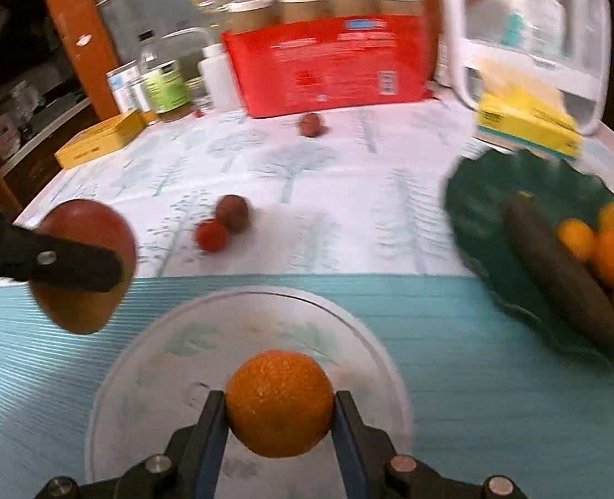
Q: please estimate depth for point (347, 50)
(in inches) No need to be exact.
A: Looks like 16 in.
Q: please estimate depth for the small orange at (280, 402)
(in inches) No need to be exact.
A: Looks like 4 in.
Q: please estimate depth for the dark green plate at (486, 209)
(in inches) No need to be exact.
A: Looks like 10 in.
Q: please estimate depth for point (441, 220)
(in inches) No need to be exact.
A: Looks like 10 in.
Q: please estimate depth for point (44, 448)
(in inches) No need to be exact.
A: Looks like 6 in.
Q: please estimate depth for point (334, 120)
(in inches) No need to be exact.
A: Looks like 17 in.
